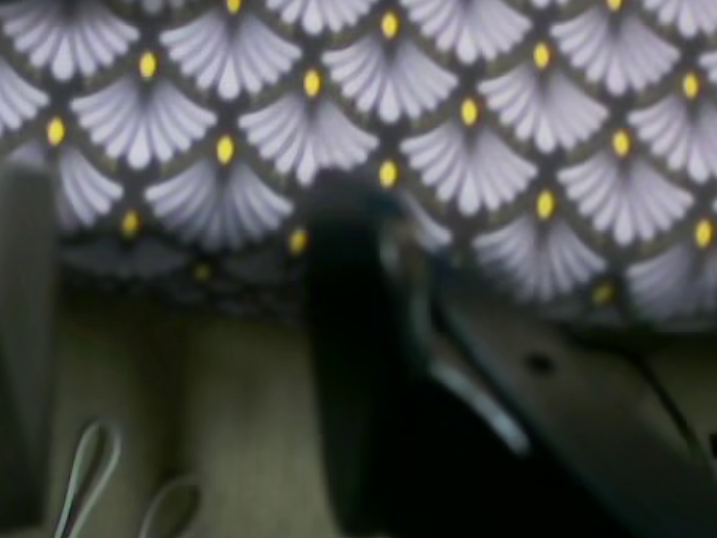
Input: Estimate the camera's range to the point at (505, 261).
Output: 21.3 cm
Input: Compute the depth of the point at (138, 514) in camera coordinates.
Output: 89.0 cm
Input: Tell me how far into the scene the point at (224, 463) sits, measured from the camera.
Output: 93.0 cm
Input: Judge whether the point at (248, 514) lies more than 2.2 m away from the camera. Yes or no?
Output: no
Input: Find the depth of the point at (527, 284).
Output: 21.6 cm
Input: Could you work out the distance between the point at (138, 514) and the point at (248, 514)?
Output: 11.8 cm
